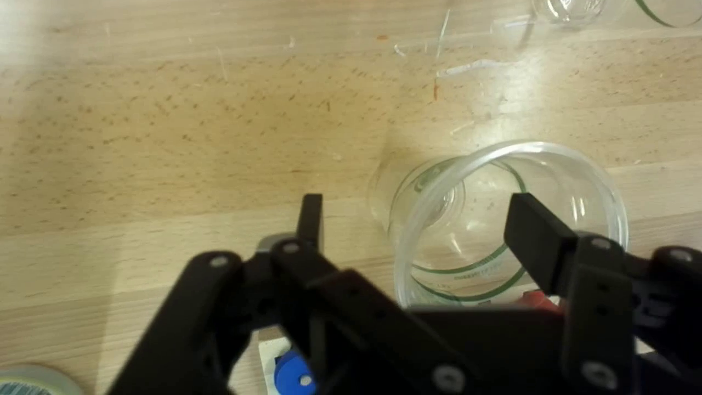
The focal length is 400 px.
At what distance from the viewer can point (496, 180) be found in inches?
10.55

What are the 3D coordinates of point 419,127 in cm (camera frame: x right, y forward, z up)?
(4.1, 24.8, 4.4)

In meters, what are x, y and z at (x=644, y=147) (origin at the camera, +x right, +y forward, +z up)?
(0.207, 0.286, 0.036)

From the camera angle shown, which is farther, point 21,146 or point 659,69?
point 659,69

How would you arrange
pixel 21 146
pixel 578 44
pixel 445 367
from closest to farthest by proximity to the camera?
pixel 445 367
pixel 21 146
pixel 578 44

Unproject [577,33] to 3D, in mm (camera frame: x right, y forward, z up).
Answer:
(142, 255, 105)

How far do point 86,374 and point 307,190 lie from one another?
17.5cm

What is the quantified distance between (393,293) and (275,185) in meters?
0.11

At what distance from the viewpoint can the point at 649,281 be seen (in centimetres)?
11.3

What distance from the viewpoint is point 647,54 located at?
268mm

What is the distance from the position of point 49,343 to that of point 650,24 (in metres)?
0.42

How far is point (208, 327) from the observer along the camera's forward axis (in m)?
0.09

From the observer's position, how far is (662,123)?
0.933 ft

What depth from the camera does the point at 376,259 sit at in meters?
0.27

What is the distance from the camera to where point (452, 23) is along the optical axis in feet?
0.78

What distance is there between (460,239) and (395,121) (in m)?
0.09

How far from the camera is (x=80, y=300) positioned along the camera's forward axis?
23.3 centimetres

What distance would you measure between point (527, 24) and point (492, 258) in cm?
15.3

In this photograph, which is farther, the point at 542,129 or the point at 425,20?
the point at 542,129

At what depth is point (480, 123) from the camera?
10.08 inches

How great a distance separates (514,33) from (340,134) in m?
0.12

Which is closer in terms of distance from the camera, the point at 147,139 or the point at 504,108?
the point at 147,139

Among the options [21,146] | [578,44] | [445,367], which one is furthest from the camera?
[578,44]
